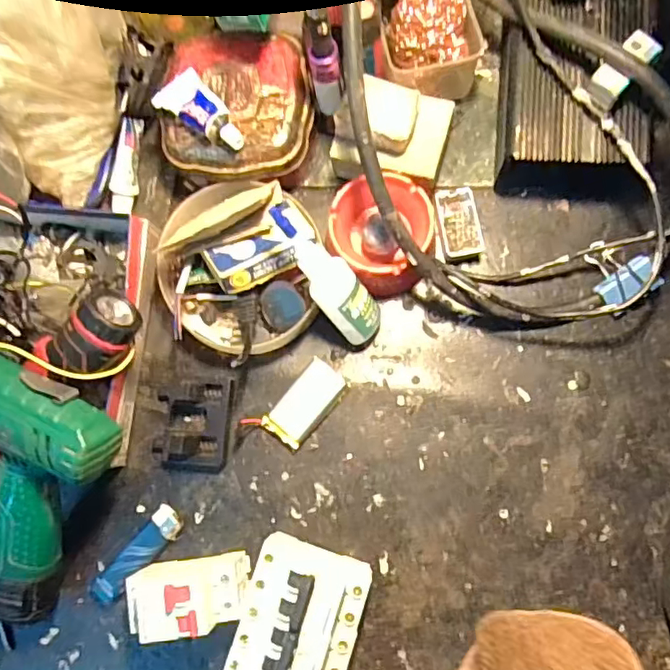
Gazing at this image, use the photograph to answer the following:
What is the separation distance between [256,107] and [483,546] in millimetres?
372

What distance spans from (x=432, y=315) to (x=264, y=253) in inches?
5.60

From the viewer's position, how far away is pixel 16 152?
0.417 m

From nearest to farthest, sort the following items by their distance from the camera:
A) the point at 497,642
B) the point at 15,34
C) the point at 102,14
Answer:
the point at 497,642
the point at 15,34
the point at 102,14

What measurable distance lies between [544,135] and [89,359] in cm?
35.9

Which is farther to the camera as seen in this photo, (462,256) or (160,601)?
(462,256)

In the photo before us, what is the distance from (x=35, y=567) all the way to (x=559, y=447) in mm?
383

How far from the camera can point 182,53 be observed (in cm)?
45.8

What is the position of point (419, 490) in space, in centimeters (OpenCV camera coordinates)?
(6.4, 11.8, 43.8)

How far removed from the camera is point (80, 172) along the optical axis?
0.459 meters

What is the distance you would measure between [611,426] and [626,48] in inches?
10.58

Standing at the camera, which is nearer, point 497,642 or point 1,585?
point 497,642

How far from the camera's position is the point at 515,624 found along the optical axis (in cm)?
24.0

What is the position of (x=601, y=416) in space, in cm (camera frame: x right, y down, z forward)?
(20.1, 6.2, 43.7)

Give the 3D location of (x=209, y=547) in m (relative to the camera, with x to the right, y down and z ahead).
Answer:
(-0.096, 0.163, 0.443)

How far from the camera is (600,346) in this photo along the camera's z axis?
44.9 cm

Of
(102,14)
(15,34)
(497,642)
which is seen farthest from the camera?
(102,14)

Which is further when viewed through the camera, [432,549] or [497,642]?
[432,549]

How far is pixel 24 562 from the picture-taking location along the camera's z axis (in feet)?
1.285

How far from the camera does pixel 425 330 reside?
1.513 ft

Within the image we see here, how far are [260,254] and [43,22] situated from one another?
20.4 centimetres

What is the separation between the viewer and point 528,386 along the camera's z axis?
44.7 centimetres

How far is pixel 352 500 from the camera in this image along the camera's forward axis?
17.31 inches
